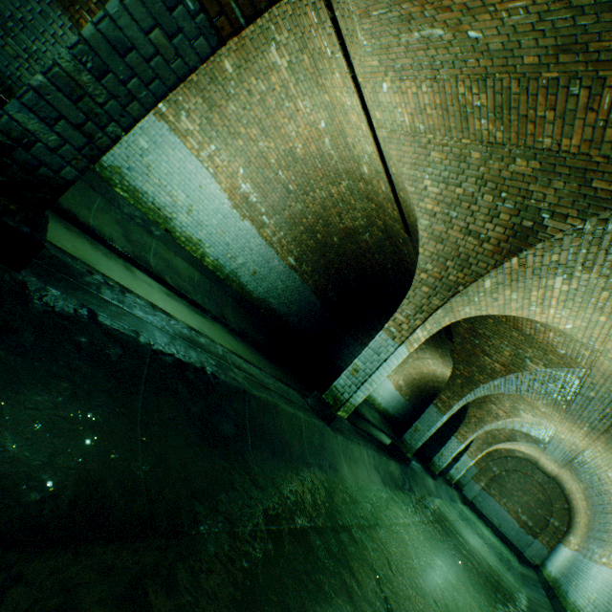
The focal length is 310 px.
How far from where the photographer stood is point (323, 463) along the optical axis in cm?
425

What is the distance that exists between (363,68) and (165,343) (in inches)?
190

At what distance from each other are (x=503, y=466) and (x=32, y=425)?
2416cm

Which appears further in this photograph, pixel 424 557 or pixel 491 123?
pixel 424 557

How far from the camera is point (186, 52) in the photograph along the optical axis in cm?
184

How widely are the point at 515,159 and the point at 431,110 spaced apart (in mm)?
1337

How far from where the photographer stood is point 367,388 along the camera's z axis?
5383 millimetres

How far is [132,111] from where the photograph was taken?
6.06 ft

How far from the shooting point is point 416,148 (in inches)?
199

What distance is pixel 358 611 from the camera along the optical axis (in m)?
2.62

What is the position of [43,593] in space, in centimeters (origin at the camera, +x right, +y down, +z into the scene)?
(-103, 112, 120)

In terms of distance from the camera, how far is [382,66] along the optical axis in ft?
14.1

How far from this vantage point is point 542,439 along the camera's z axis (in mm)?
12758

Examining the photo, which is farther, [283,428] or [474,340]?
[474,340]

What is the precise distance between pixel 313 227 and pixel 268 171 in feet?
6.89

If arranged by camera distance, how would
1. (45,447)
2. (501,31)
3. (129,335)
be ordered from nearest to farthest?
(45,447) < (129,335) < (501,31)

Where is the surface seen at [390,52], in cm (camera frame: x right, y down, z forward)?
(109, -327, 395)

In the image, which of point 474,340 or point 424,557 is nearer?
point 424,557

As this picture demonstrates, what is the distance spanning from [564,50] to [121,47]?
11.7ft

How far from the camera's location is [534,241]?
13.5ft

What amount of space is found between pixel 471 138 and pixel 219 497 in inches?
200

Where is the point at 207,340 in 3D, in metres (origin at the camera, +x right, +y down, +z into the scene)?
(-1.19, 0.42, 3.68)

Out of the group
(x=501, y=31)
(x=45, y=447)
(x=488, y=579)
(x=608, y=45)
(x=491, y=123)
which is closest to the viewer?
(x=45, y=447)
